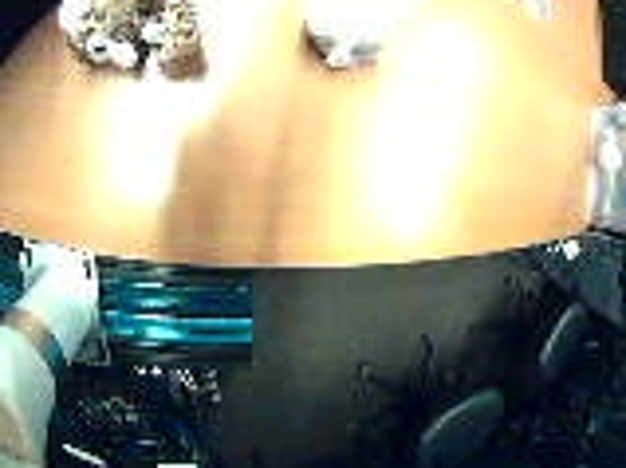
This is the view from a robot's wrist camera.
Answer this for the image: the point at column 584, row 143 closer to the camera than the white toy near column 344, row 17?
nope

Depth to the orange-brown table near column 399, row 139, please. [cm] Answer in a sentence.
Measured from the camera, the orange-brown table near column 399, row 139 is 43.1 cm away.

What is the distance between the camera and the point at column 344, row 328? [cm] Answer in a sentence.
The range from the camera to the point at column 344, row 328 is 141.6 cm.

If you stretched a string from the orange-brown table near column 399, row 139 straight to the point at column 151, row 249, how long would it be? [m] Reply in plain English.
Straight-line distance, the orange-brown table near column 399, row 139 to the point at column 151, row 249: 0.385 m.

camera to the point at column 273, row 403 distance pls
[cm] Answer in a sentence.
The point at column 273, row 403 appears at a camera distance of 141.4 cm.

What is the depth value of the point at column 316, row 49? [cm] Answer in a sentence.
The camera sees the point at column 316, row 49 at a depth of 35.8 cm.

